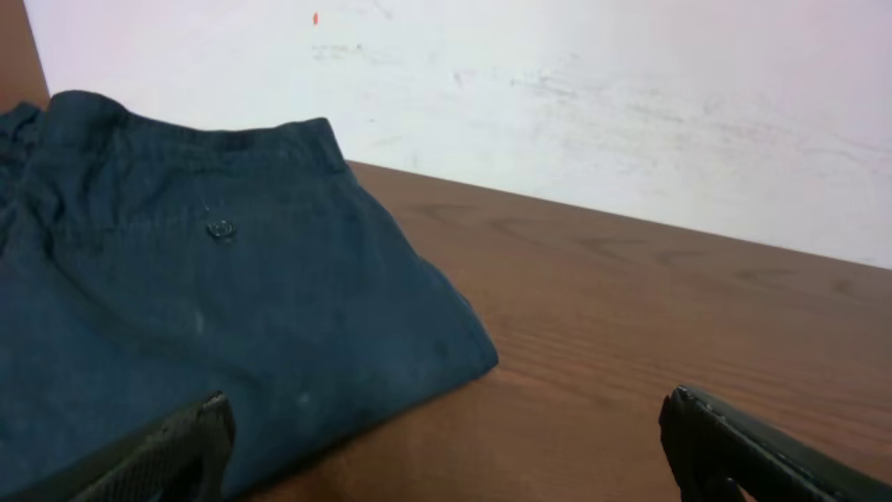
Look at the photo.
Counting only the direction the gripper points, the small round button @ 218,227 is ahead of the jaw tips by 17 centimeters.
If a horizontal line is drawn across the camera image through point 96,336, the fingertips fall below it.
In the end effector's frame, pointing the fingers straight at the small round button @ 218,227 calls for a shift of 14 centimeters to the left and 3 centimeters down.
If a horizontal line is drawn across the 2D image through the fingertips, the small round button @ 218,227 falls above it.
